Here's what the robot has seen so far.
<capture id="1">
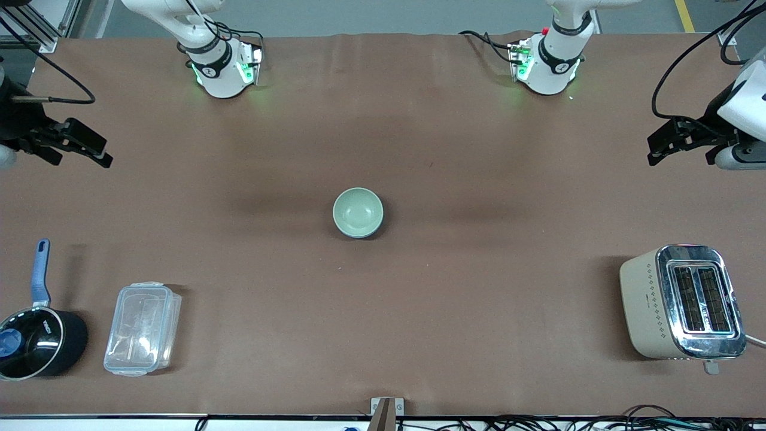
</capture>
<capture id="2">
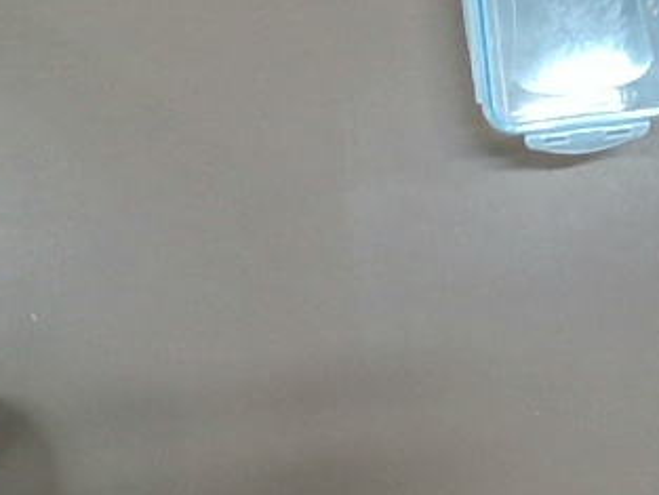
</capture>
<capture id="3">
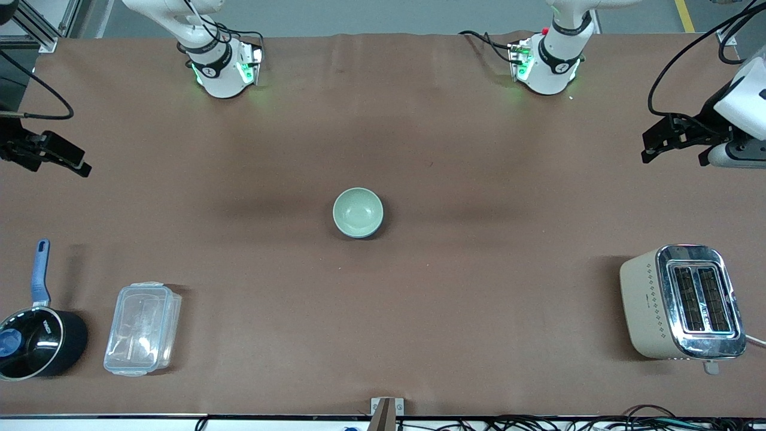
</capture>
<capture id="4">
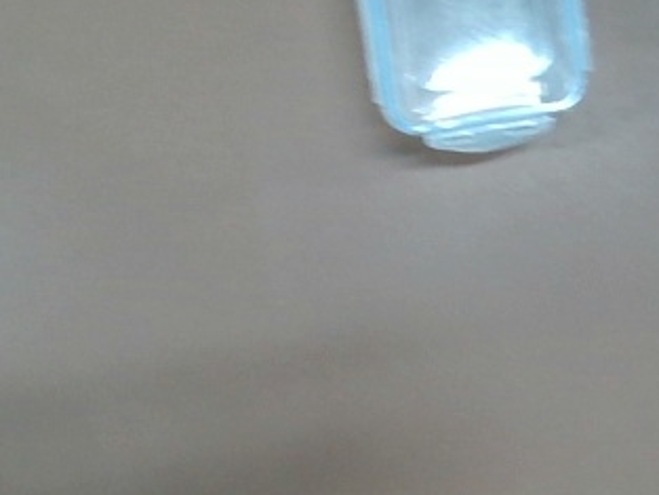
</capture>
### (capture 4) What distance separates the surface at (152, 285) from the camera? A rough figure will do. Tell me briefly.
62 cm.

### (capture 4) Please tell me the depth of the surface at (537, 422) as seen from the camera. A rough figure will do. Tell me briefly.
I'd estimate 59 cm.

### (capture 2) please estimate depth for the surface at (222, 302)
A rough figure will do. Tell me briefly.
It's roughly 64 cm from the lens.

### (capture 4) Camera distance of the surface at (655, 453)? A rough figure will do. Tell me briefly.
Looks like 58 cm.

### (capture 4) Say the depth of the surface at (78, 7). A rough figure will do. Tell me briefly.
Roughly 62 cm.

